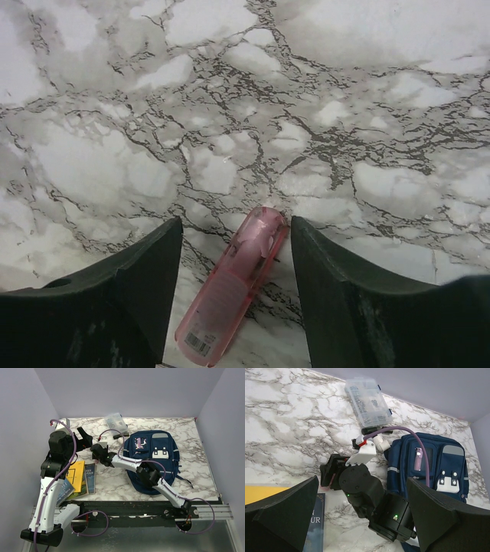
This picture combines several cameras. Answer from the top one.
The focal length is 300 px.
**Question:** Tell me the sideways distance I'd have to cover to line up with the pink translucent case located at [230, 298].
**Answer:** Left by 0.3 centimeters.

